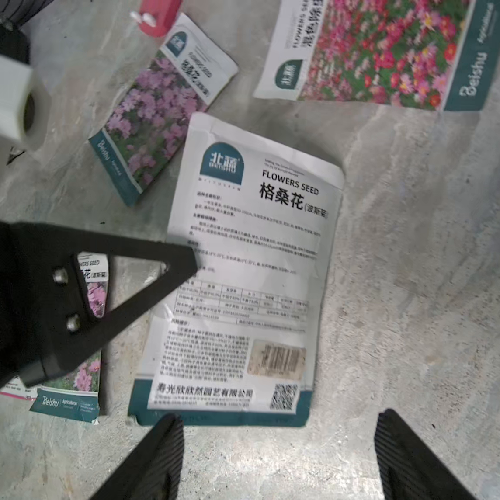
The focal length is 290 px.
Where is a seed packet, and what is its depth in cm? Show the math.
Pixel: (175, 88)
Edge pixels: (108, 174), (210, 40)
Apparent span = √((210 − 108)² + (174 − 40)²) = 168 px
True span ≈ 17.1 cm
Distance from the camera = focal length × true span / apparent span = 290 × 17.1 / 168 = 29.5 cm
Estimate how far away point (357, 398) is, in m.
0.195
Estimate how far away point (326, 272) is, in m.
0.214
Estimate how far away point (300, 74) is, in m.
0.243
